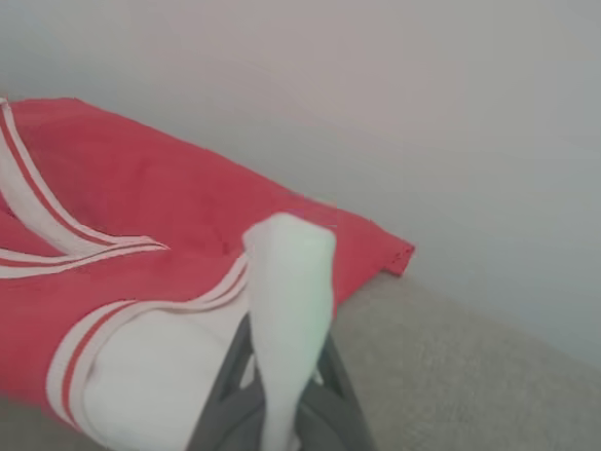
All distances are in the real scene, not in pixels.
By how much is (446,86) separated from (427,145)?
2.03 inches

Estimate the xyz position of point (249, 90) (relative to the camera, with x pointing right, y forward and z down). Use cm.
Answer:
(-4.4, 43.2, -11.5)

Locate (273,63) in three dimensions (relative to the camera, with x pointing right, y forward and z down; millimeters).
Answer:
(-21, 407, -130)

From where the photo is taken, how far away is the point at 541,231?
0.42 meters

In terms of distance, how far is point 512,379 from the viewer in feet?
0.99

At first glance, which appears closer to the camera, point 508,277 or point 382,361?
point 382,361

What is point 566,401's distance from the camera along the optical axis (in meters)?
0.30

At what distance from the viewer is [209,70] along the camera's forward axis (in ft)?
1.42

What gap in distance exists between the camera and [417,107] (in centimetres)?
39.1

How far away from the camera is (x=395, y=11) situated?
0.35m

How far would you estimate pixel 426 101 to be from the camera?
1.263 feet

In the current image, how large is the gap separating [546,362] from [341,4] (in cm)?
27.1

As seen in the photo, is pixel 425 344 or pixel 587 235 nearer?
pixel 425 344

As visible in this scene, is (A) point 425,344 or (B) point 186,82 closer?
(A) point 425,344

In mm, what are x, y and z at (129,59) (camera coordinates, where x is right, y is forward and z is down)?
(-154, 452, -151)

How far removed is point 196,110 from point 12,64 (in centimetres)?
21.7

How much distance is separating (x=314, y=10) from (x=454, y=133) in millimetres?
138

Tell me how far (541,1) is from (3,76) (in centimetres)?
51.0

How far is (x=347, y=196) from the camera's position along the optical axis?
0.47m

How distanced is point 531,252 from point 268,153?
243mm

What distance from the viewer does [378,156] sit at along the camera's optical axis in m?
0.43
